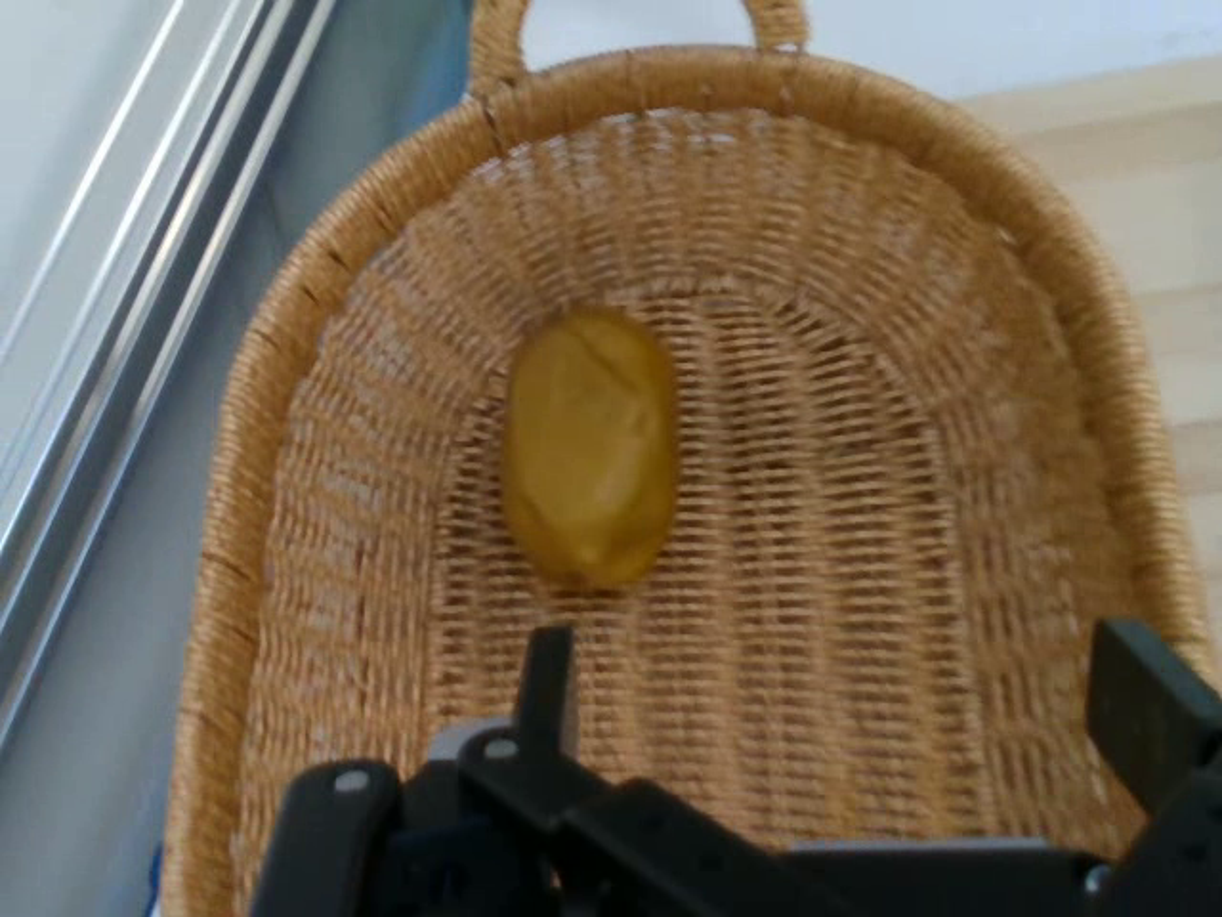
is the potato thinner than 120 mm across Yes
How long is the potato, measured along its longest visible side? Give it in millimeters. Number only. 88
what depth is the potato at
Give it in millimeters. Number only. 330
